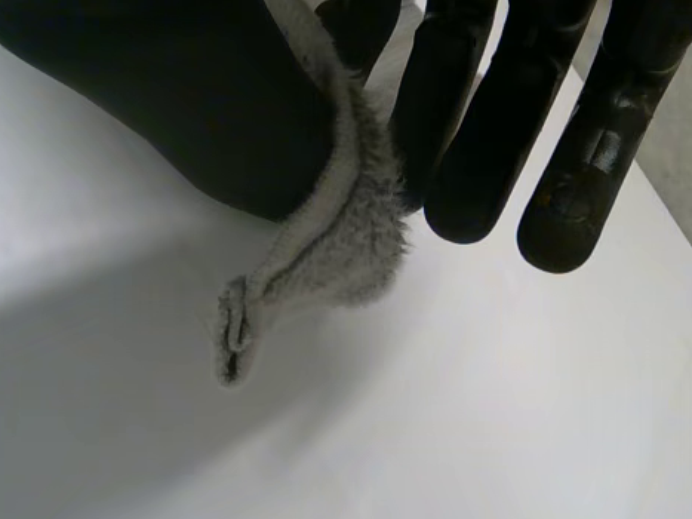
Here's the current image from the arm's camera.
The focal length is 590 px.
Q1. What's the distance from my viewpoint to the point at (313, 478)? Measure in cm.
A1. Roughly 21.2 centimetres.

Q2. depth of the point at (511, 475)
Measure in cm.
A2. Roughly 27.3 centimetres.

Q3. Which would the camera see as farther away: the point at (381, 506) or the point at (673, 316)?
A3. The point at (673, 316).

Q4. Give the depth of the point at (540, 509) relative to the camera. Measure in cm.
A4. Roughly 27.5 centimetres.

